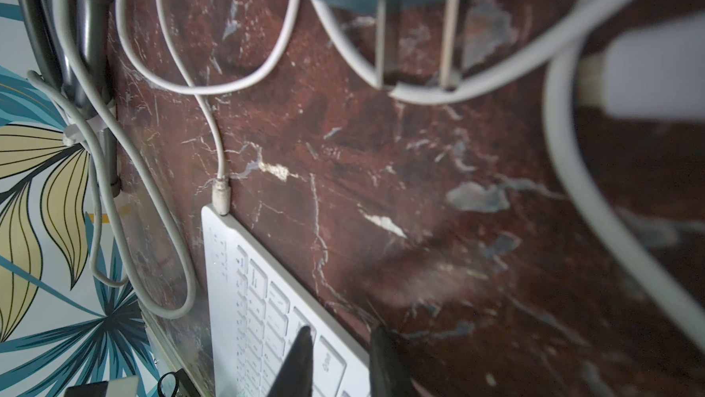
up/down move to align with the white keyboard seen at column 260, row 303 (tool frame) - 28 millimetres down
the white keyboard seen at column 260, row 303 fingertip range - 64 millimetres
